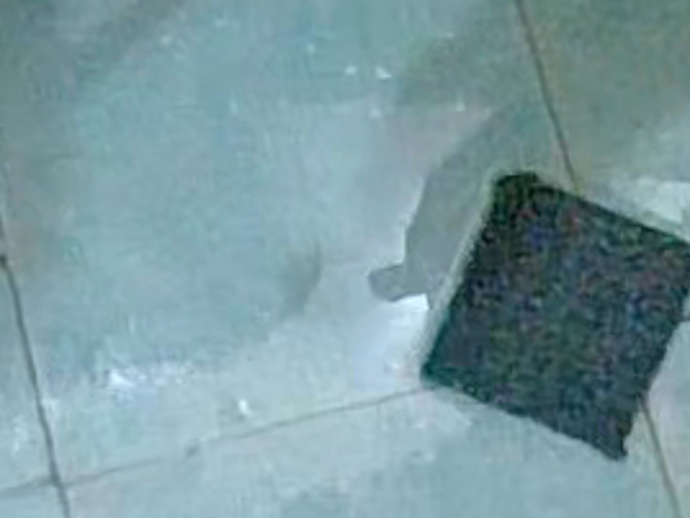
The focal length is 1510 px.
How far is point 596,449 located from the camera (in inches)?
20.51

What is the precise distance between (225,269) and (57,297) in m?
0.061

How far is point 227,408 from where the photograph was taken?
1.737 feet

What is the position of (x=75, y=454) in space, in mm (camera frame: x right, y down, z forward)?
(-94, 68, 524)

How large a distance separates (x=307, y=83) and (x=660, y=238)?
14.1 cm

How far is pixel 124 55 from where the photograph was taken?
1.856ft

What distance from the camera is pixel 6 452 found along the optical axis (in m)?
0.525

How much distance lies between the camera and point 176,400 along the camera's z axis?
53.0cm

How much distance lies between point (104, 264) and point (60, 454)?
0.071 metres

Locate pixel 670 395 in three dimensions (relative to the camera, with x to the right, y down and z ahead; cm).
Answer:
(11.3, 4.8, 52.6)

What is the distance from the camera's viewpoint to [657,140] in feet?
1.818

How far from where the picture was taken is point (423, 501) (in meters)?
0.521

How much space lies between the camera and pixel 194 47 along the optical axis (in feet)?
1.862

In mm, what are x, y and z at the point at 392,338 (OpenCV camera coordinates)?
(17, 28, 537)

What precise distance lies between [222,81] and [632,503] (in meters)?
0.214

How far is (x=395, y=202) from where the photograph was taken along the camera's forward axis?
0.553 meters

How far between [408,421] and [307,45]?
148 mm

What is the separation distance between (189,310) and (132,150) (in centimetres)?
6.4
